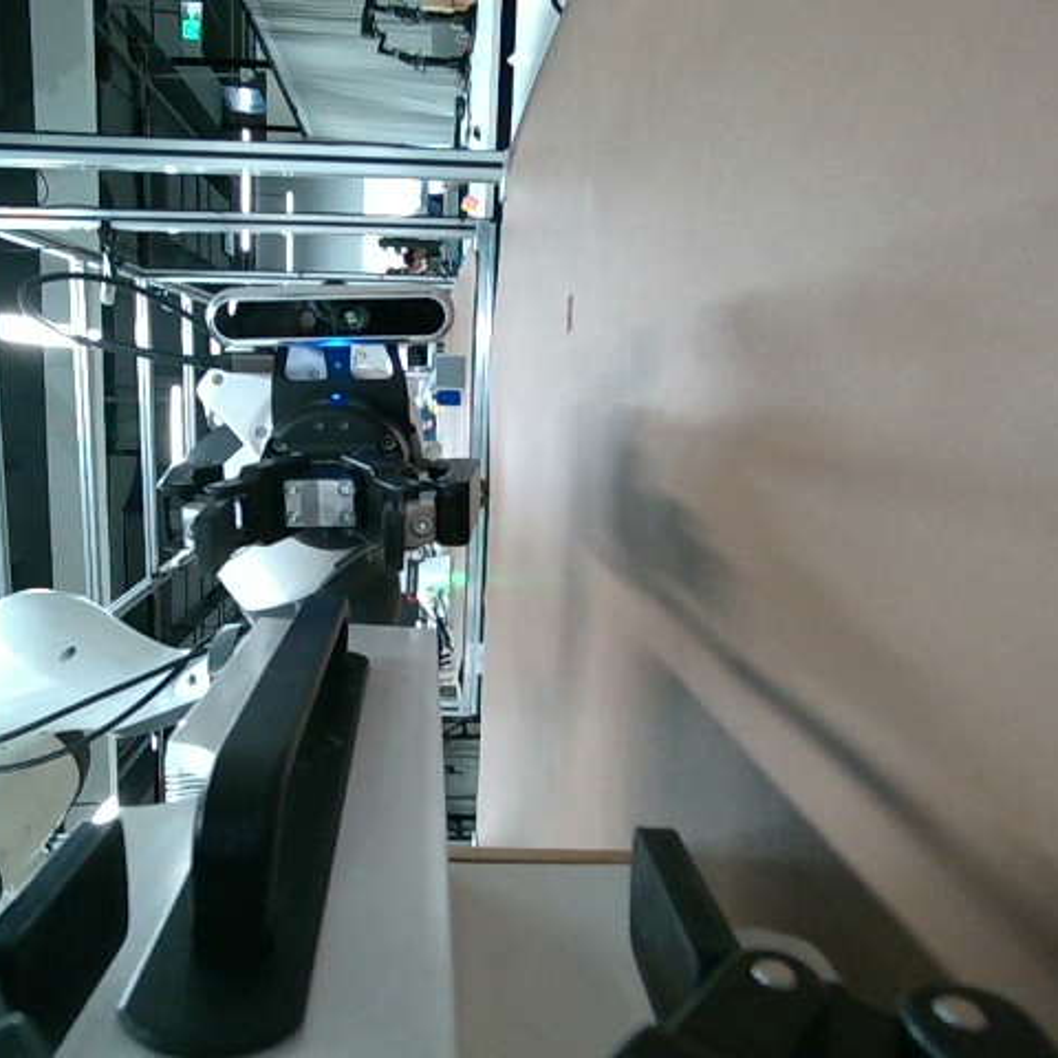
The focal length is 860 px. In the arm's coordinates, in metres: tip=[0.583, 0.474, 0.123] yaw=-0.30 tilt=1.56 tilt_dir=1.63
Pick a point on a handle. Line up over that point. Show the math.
Handle: at (261, 818)
Spot straight below the gripper: (385, 842)
Gap right in the image: about 0.006 m, after correcting for the viewing angle (in raw pixels, the point is left of the landing spot)
Gap up in the image: about 0.000 m
Image right, in the arm's axes = (cos(yaw), sin(yaw)) = (cos(-0.30), sin(-0.30)) = (0.955, -0.296)
Image up, in the arm's axes = (-sin(yaw), cos(yaw)) = (0.296, 0.955)
Move = gap right * image right + gap up * image up = 0.006 * (0.955, -0.296) + 0.000 * (0.296, 0.955) = (0.006, -0.002) m
Goal = tip + move = (0.583, 0.474) + (0.006, -0.002) = (0.589, 0.472) m
Distance to move = sqrt(0.006^2 + (-0.002)^2) = 0.006 m
Lined up already (within 0.02 m)? 0.006 < 0.02, so yes
